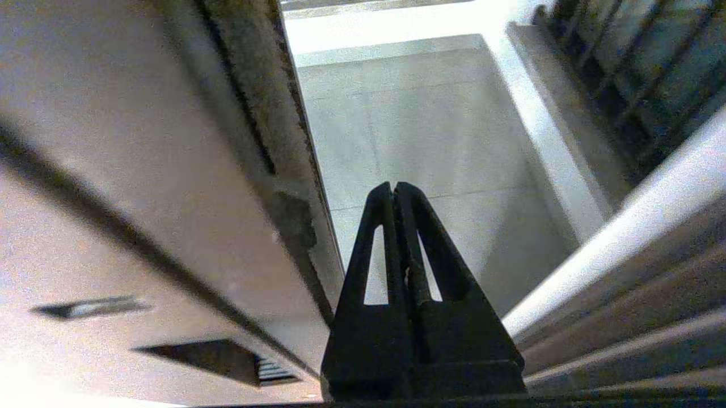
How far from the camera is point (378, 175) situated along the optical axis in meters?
1.43

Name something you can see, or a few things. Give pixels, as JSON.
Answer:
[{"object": "glass balcony door", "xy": [439, 136]}, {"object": "white curb", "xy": [545, 131]}]
